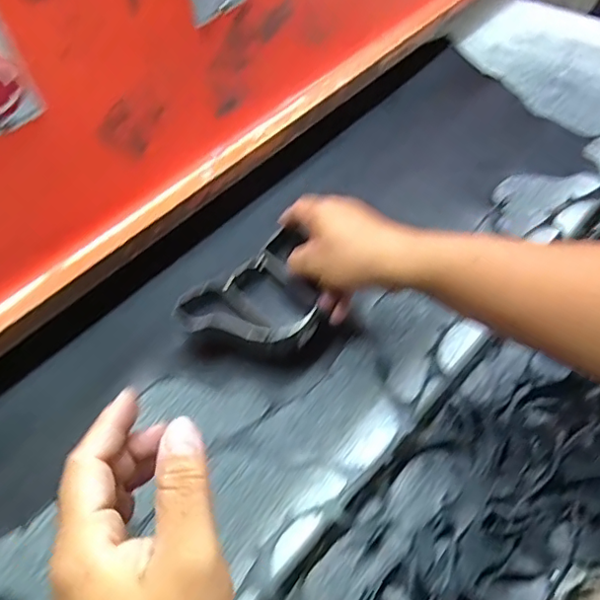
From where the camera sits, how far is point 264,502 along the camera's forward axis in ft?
1.346

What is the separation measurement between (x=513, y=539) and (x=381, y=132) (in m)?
0.504

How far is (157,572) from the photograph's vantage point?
20.4 cm

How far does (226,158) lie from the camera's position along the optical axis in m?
0.552

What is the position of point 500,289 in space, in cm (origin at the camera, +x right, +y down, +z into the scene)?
(13.2, -0.7, 36.2)

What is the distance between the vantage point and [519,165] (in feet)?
2.097

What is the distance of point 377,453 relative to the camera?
0.430 m

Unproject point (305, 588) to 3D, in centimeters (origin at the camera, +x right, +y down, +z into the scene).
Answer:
(0.4, 21.4, 40.8)

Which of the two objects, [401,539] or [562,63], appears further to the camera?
[562,63]

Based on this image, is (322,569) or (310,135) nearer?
(322,569)

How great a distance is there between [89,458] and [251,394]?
0.766ft

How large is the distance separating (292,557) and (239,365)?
16.2 centimetres

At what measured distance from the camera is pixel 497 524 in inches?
15.60

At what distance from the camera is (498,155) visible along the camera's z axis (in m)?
0.645

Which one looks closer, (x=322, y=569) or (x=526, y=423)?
(x=322, y=569)

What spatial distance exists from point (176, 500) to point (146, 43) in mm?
361

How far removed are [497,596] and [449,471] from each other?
0.335ft

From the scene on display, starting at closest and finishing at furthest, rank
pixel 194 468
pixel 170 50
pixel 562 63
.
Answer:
pixel 194 468, pixel 170 50, pixel 562 63

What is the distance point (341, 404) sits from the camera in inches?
18.11

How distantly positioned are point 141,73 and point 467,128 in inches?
16.05

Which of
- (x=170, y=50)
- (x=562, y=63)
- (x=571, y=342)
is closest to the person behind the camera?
(x=571, y=342)

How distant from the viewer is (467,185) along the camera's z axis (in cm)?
62.9

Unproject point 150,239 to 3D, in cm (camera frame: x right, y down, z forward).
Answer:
(-14.0, -5.7, 51.5)
